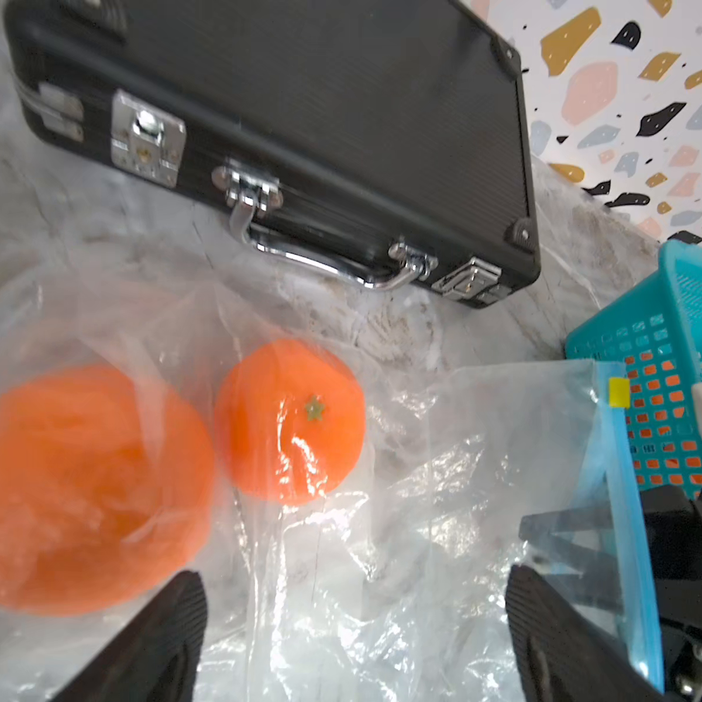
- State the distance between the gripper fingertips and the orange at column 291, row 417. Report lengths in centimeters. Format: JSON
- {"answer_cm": 8.1}
